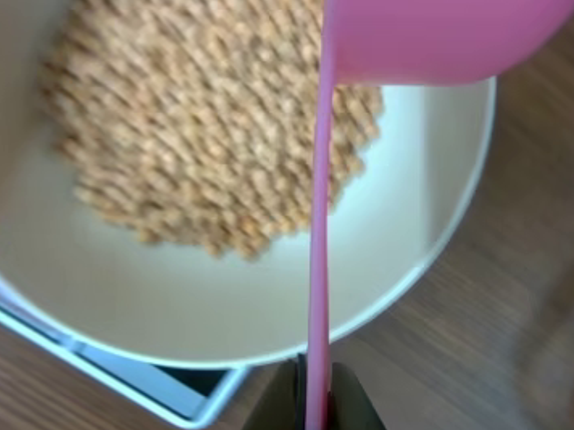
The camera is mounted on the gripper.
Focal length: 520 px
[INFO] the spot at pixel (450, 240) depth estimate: 10 inches
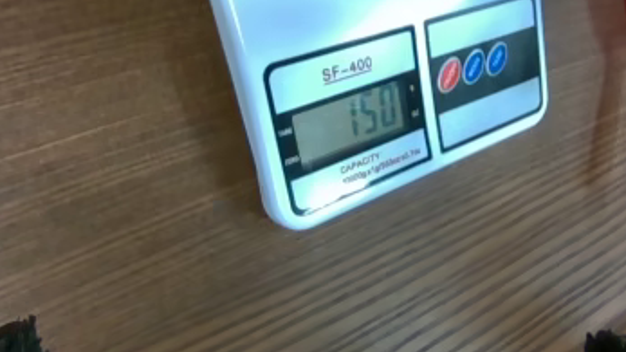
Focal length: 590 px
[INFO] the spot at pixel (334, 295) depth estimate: 9 inches
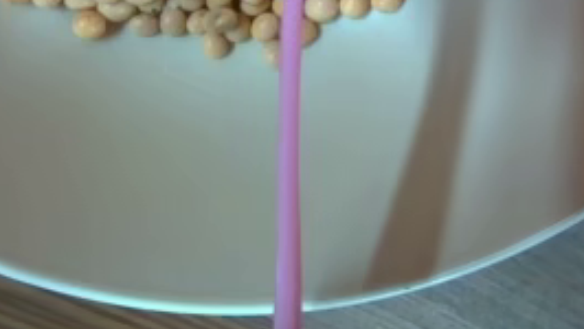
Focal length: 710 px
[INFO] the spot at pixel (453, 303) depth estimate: 10 inches
